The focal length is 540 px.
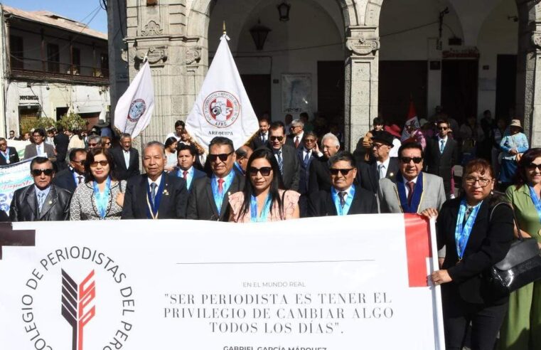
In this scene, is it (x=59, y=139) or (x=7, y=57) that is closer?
(x=59, y=139)

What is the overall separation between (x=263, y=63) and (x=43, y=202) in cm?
1257

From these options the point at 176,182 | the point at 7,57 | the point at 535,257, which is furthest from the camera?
the point at 7,57

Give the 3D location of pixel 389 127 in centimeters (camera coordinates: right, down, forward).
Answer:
(277, -110, 1263)

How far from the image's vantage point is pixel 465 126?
1517 centimetres

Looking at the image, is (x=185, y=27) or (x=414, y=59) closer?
(x=185, y=27)

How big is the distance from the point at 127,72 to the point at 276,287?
9959 mm

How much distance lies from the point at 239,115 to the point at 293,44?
10568 millimetres

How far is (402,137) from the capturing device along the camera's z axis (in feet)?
38.8

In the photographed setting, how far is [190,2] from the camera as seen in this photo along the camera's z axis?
1059 centimetres

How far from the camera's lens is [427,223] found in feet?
11.7

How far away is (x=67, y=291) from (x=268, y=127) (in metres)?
6.74

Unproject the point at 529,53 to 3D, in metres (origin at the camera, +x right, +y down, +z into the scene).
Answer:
(4.78, -2.23, 9.97)

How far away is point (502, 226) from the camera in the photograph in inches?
139

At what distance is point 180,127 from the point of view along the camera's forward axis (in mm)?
9781

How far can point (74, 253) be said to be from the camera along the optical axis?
3.74 metres

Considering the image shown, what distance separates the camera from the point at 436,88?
16344 mm

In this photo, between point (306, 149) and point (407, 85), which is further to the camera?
point (407, 85)

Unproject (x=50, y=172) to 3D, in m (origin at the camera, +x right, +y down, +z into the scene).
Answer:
(-2.08, -0.02, 5.12)

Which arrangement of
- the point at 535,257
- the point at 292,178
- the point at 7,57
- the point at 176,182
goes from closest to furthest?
the point at 535,257 < the point at 176,182 < the point at 292,178 < the point at 7,57

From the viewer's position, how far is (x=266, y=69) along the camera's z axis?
16922mm

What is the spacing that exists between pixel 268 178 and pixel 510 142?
6.45 meters

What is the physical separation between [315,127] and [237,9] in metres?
4.19
